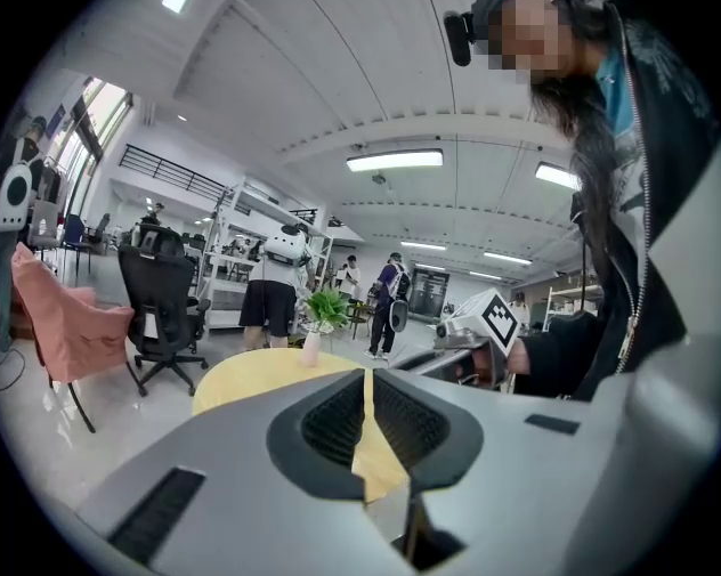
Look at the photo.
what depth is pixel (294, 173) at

Roughly 2.78 m.

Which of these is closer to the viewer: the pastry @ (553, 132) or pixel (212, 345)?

I don't see the pastry anywhere in the frame.

